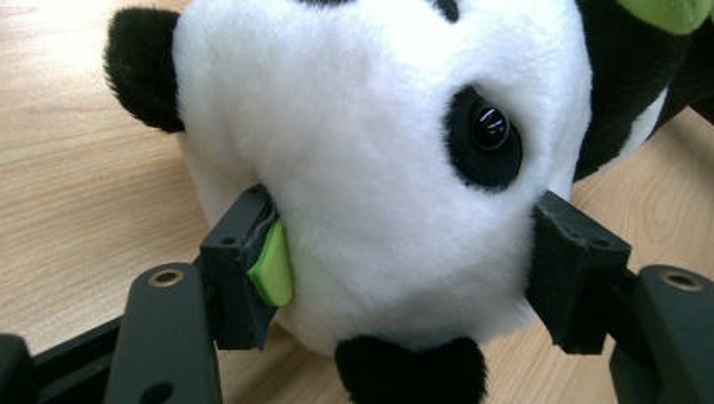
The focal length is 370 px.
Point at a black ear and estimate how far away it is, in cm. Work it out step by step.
Location: (140, 69)
Edges: (107, 73), (174, 69)
Span in the image = sqrt((174 - 107)^2 + (73 - 69)^2) = 67 px
Physical span: about 1.8 cm
Distance from the camera = focal length * physical span / span in the image = 370 * 1.8 / 67 = 9.9 cm
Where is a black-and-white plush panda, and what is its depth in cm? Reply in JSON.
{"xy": [399, 110], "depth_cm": 7.8}
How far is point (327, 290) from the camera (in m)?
0.086
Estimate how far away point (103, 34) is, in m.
0.167
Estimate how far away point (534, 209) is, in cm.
8.0
